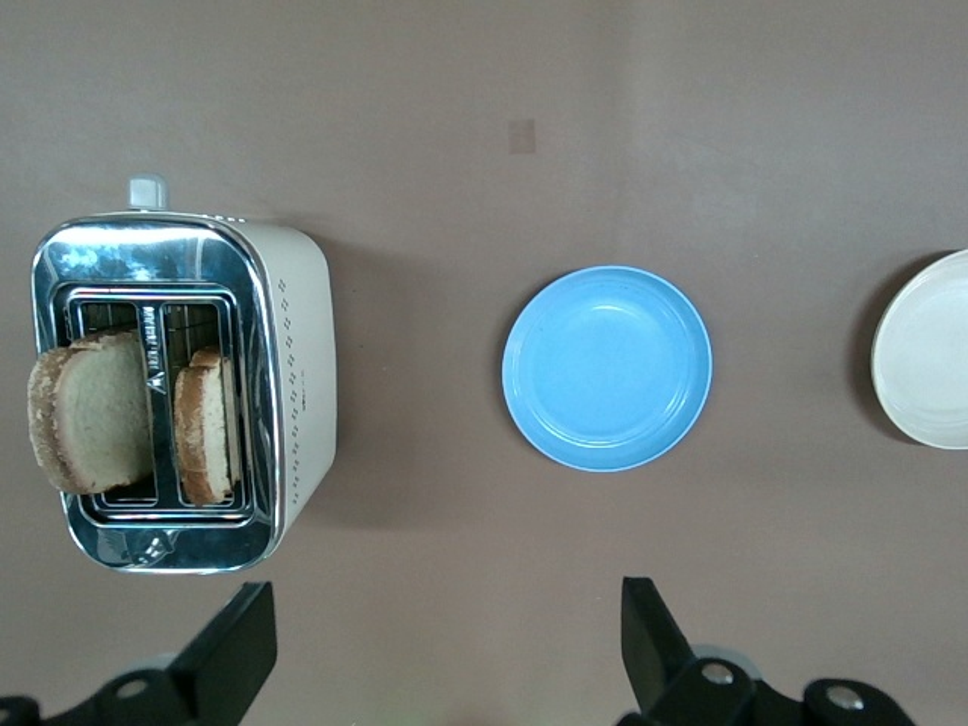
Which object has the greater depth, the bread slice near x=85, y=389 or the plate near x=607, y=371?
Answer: plate
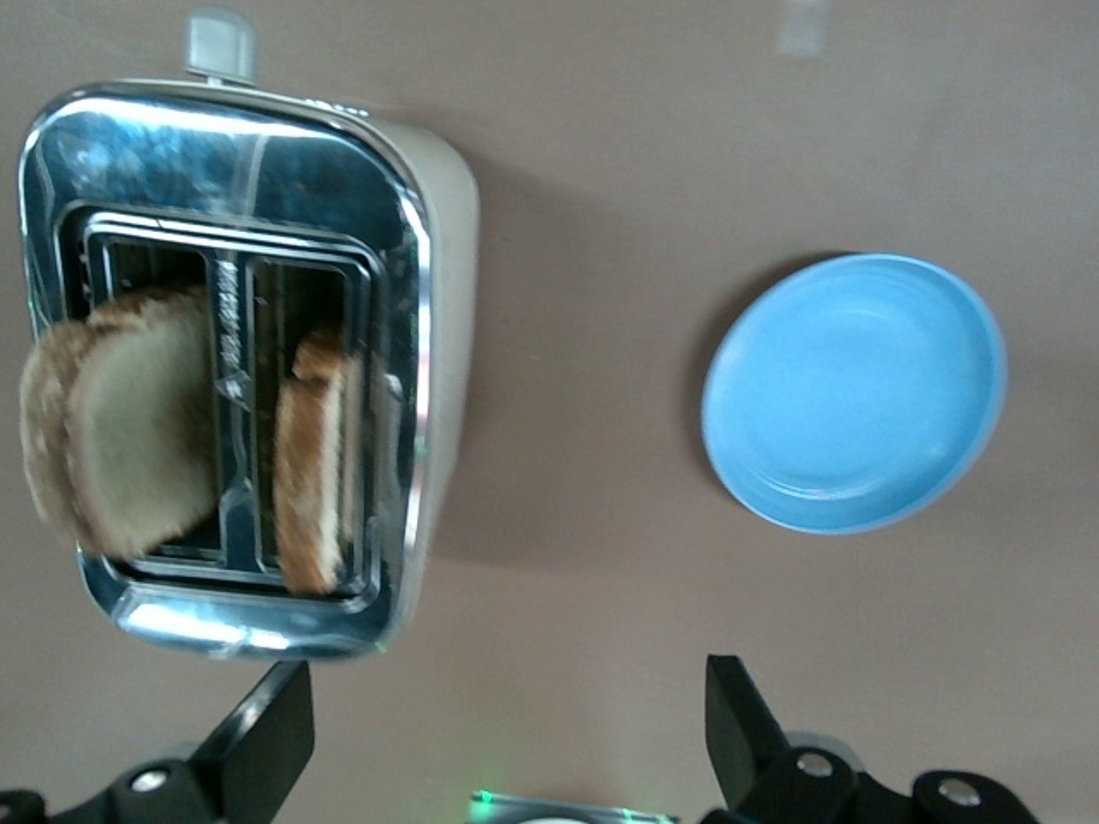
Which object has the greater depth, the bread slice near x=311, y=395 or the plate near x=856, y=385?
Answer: plate
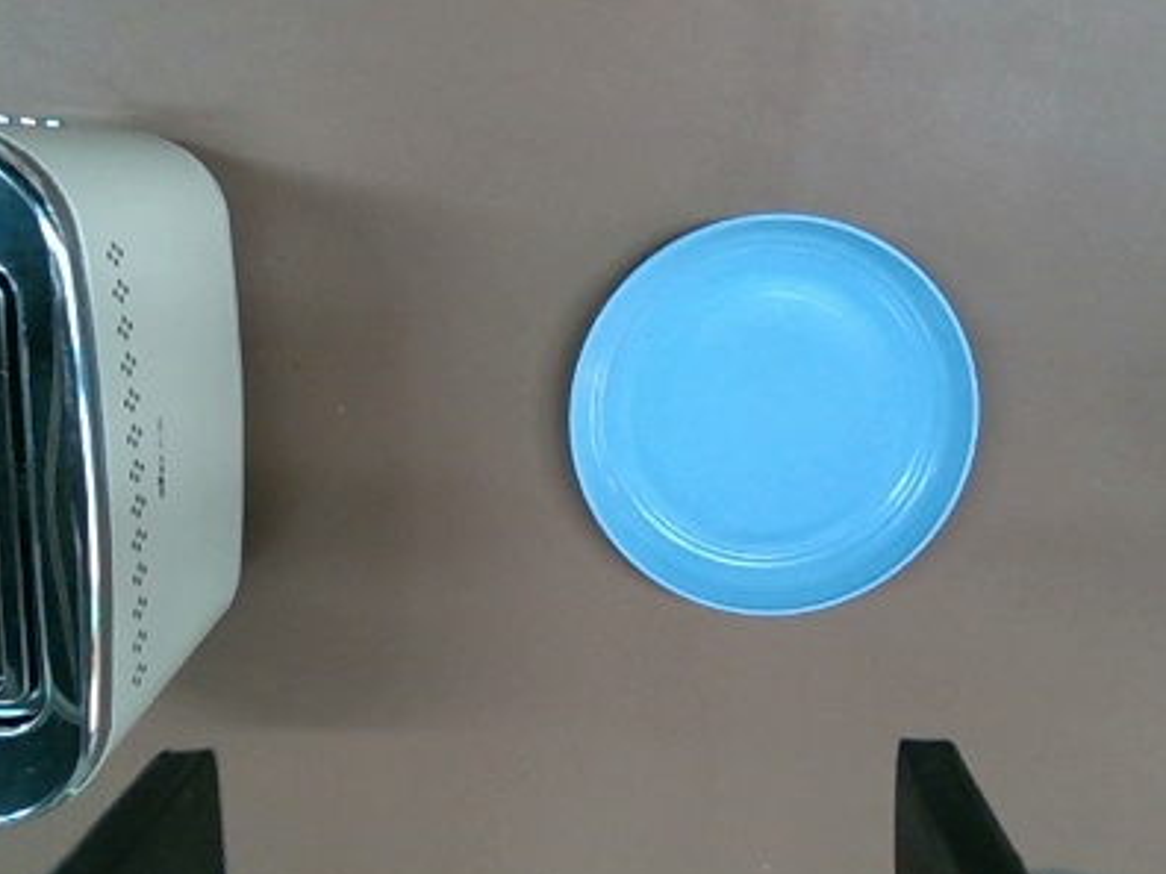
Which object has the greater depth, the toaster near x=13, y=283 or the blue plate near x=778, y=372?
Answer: blue plate
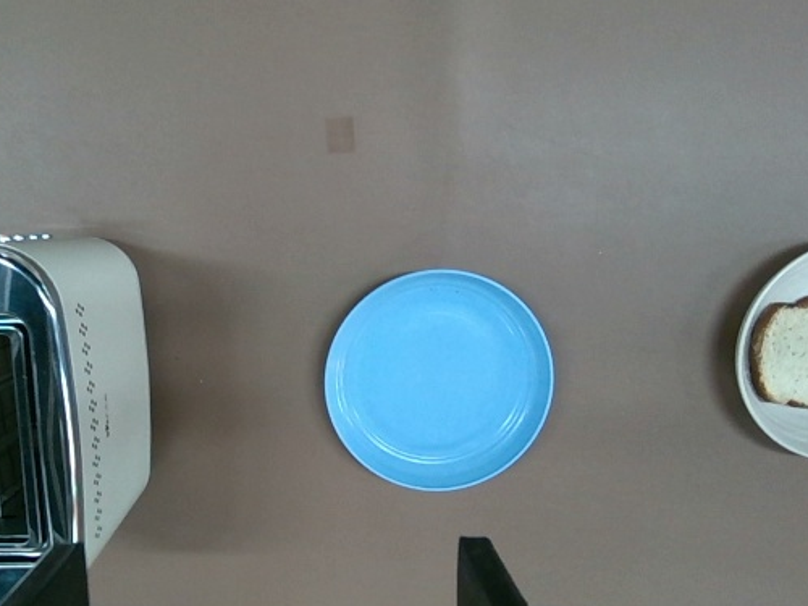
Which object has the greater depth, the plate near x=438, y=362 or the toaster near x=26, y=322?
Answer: plate
